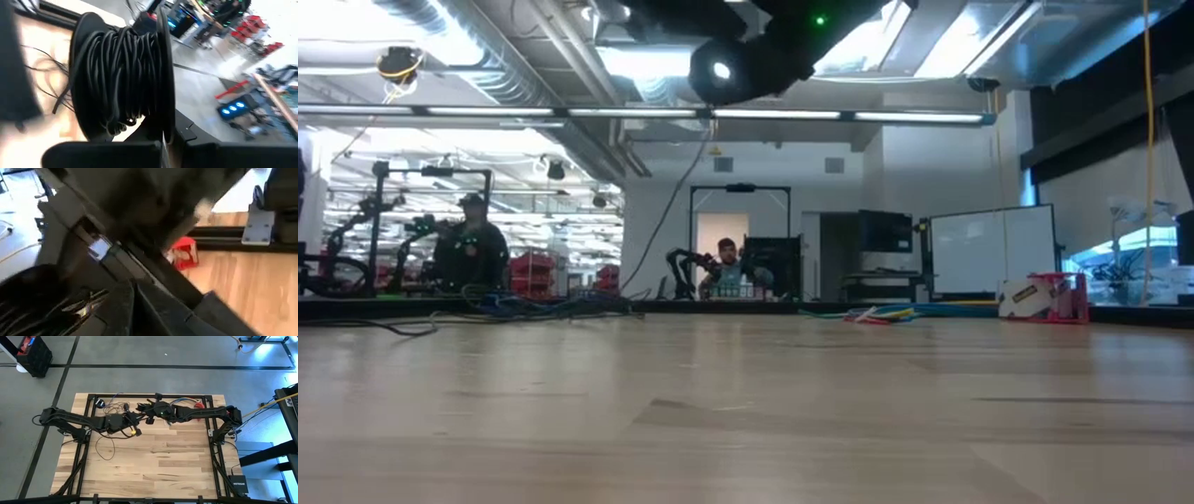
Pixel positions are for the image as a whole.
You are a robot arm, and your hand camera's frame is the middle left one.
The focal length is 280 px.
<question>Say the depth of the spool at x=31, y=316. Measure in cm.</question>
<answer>Approximately 12.9 cm</answer>
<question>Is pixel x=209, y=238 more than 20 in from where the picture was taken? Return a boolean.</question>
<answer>True</answer>
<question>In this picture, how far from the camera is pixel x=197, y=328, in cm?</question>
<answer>Approximately 6.9 cm</answer>
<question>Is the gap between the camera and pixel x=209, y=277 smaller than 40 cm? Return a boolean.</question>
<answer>False</answer>
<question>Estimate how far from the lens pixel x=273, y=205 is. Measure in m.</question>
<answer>Approximately 0.535 m</answer>
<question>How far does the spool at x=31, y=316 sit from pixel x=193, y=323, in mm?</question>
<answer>Approximately 91 mm</answer>
